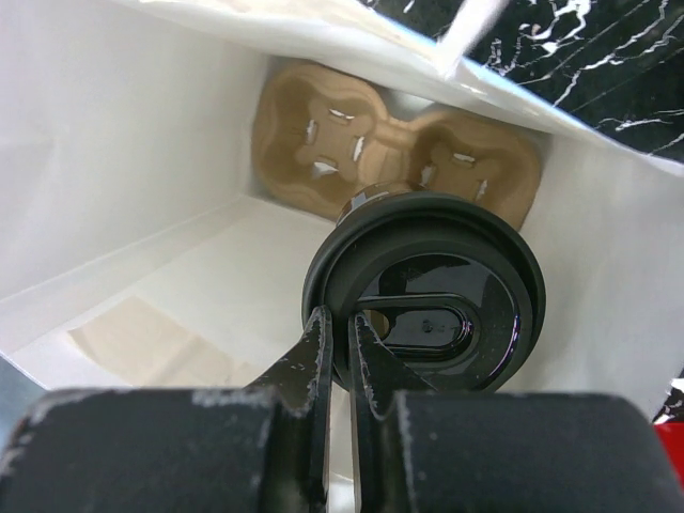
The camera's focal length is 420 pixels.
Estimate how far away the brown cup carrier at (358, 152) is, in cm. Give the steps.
Physical span ≈ 21.7 cm
Edges: (256, 120), (529, 207)
Span in the image = √((529 - 256)² + (207 - 120)²) = 287 px
Distance = focal length · physical span / span in the image = 420 · 21.7 / 287 = 31.8 cm
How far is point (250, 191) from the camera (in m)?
0.354
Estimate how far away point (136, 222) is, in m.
0.239
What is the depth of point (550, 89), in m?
0.310
